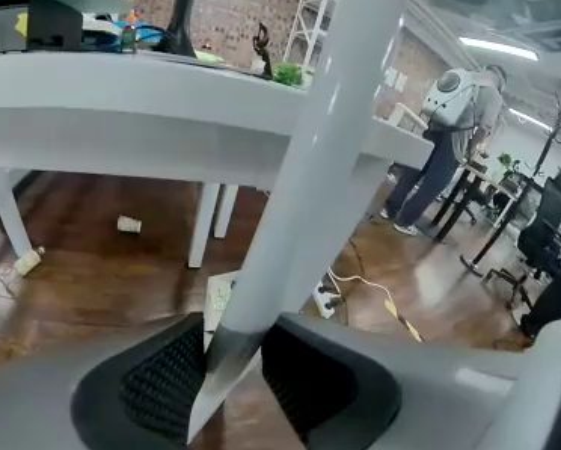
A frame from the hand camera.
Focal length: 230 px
Question: How far are the spot at (163, 89) and the spot at (178, 227) from each other? [inches] No need to be exact. Just the number.
Answer: 44

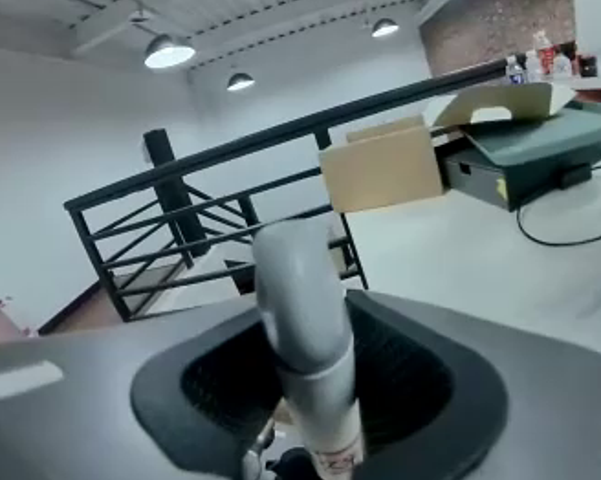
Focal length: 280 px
Question: How far are the spot at (76, 130) and the spot at (218, 90) from each other? [inches] No need to be exact. Just the number.
Answer: 139

